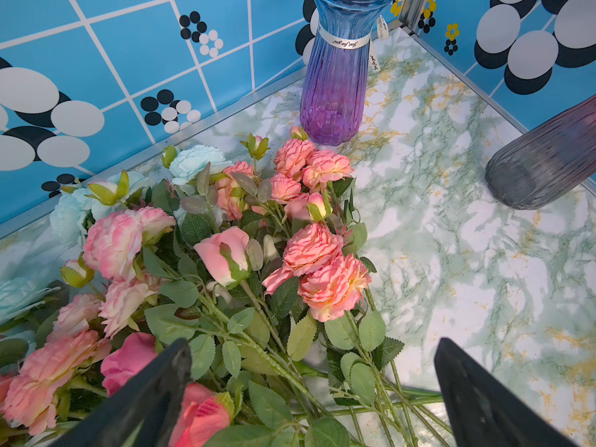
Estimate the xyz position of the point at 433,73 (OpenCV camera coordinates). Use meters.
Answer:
(0.278, -0.290, 0.490)

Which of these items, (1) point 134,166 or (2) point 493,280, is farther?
(1) point 134,166

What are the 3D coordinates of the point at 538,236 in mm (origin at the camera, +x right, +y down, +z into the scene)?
(379, 19, 381)

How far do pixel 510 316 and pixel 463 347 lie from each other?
8.3cm

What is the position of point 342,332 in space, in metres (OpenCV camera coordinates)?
(0.050, 0.111, 0.278)

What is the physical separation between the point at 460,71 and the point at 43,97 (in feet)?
2.50

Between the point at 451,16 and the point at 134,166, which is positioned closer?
the point at 134,166

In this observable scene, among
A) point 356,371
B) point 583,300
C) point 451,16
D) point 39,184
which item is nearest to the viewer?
point 356,371

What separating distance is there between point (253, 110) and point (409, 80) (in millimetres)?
314

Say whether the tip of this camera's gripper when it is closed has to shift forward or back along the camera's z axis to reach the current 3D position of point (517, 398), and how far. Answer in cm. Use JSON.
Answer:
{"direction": "back", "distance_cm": 3.1}

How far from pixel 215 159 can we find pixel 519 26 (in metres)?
0.59

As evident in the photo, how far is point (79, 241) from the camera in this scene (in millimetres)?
338

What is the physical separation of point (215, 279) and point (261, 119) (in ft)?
0.95

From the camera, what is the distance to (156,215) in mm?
272

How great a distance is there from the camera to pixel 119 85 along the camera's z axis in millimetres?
359

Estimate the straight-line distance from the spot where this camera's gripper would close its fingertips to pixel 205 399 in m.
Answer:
0.20

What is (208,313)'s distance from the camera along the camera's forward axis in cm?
28.0

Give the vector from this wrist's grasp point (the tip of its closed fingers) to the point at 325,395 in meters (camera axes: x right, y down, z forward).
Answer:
(0.030, 0.150, 0.217)

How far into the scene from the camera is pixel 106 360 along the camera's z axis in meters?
0.24

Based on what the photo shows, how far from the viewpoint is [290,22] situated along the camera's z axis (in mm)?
433

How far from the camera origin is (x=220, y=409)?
0.24m

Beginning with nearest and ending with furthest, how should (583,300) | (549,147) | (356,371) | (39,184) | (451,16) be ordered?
(356,371) → (549,147) → (583,300) → (39,184) → (451,16)

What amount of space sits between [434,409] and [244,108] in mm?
524

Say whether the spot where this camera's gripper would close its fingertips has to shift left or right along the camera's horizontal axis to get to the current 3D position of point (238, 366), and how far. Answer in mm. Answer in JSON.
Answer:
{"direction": "left", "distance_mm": 63}

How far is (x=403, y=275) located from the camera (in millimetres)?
361

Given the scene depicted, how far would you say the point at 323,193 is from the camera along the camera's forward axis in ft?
1.03

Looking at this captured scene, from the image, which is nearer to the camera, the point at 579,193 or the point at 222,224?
the point at 222,224
